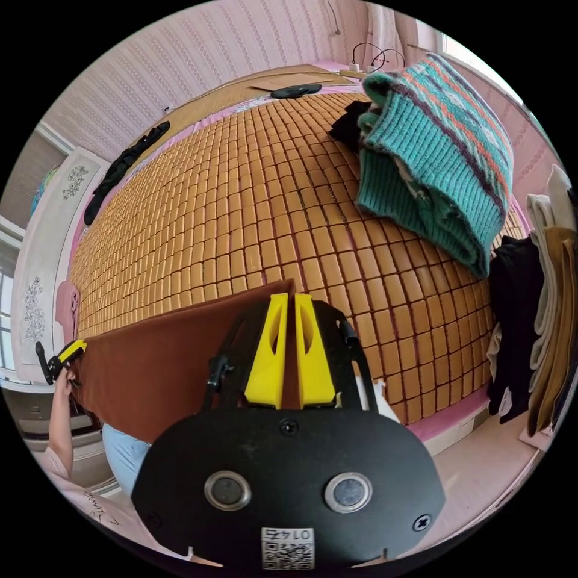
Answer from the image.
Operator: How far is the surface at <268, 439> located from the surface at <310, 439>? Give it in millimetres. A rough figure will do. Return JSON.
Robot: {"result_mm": 13}
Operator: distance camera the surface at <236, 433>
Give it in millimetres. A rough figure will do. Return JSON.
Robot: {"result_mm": 41}
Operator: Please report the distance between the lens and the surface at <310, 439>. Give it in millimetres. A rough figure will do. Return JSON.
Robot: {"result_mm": 41}
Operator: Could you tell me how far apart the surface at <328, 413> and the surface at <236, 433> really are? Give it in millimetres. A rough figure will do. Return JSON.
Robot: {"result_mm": 30}
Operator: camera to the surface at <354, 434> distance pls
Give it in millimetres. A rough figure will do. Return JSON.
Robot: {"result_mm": 41}
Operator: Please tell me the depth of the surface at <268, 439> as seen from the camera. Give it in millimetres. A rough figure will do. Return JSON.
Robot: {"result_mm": 40}
